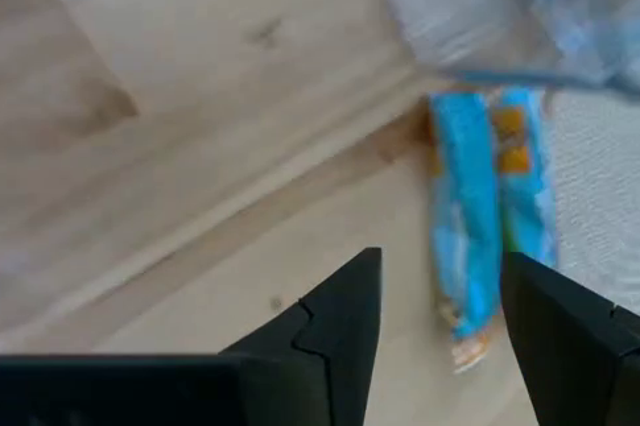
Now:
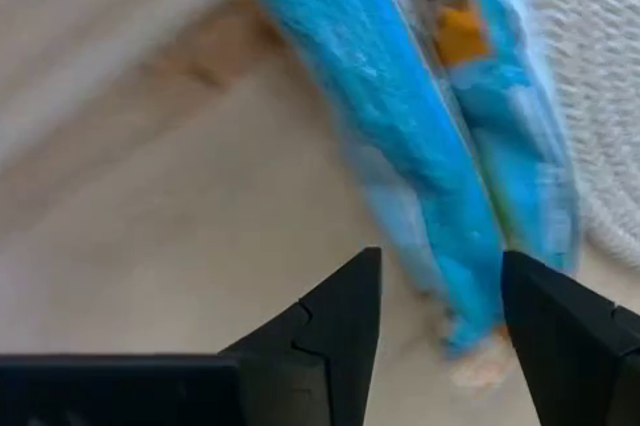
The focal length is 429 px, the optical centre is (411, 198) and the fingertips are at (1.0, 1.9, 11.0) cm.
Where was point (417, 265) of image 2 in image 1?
[449, 281]
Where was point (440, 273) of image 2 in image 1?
[463, 288]
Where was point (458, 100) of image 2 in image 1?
[501, 191]
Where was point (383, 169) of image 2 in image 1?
[455, 221]
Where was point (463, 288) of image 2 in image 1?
[475, 298]
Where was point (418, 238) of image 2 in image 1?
[459, 264]
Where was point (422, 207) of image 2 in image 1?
[469, 246]
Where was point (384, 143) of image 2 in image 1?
[465, 206]
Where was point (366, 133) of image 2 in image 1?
[458, 200]
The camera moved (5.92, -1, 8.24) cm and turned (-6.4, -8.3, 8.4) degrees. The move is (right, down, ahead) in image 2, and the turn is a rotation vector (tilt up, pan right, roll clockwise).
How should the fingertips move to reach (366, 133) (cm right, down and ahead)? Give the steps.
Match in image 1: (458, 200)
Lens distortion: small
Corrected for the turn = (458, 200) rotated by (6.4, 8.3, -8.4) degrees = (519, 140)
Shift in x = 519 - 366 = 153 px
Pixels from centre = 519 - 411 = 108 px
Depth = (focal length * move right - pixels from centre * move ahead) / shift = (429 * 5.92 - 108 * 8.24) / 153 = (2539.68 - 889.92) / 153 = 1649.76 / 153 = 10.8 cm
Right of the camera = (x - centre x) * depth / focal length = (366 - 411) * 10.8 / 429 = -1.1 cm
Down from the camera = (y - centre y) * depth / focal length = (133 - 198) * 10.8 / 429 = -1.6 cm
From the fingertips = (right, down, depth) - fingertips = (-1.1, -1.6, 10.8) - (1.0, 1.9, 11.0) = (-2.1, -3.5, -0.2) cm
Is that point where the fingertips would close? no
